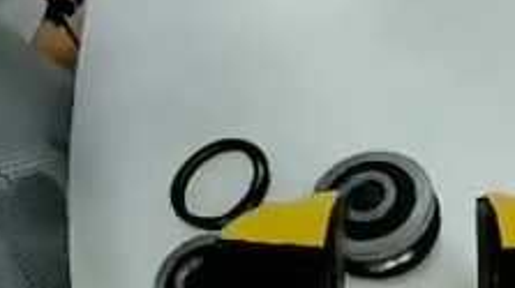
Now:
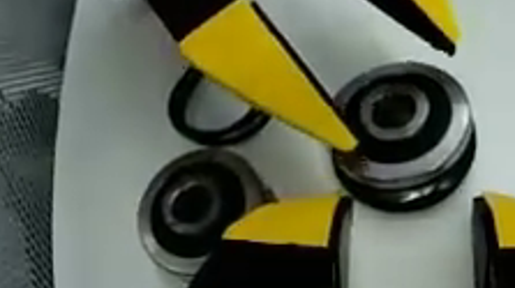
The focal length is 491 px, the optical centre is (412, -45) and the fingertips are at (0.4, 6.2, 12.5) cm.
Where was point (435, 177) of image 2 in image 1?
[404, 249]
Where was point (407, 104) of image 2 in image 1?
[378, 190]
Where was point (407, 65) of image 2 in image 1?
[378, 154]
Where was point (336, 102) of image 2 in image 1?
[318, 186]
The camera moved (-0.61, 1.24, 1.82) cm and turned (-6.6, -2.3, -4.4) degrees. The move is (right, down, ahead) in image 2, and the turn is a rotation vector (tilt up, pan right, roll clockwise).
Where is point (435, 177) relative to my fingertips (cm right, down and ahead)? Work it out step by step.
Same point in image 1: (404, 249)
Lens distortion: too large to triangulate
Estimated depth ≈ 11.8 cm
Right of the camera ≈ 0.6 cm
Down from the camera ≈ 5.8 cm
Offset = (right, down, depth) − fingertips = (0.6, 5.8, 11.8) − (0.4, 6.2, 12.5) = (0.2, -0.4, -0.7) cm
Would the fingertips close on that exact spot? yes
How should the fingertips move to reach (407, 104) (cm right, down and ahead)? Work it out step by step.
Same point in image 1: (378, 190)
Lens distortion: too large to triangulate
Estimated depth ≈ 13.2 cm
Right of the camera ≈ -0.1 cm
Down from the camera ≈ 4.2 cm
Offset = (right, down, depth) − fingertips = (-0.1, 4.2, 13.2) − (0.4, 6.2, 12.5) = (-0.5, -2.0, 0.7) cm
Would the fingertips close on that exact spot? no
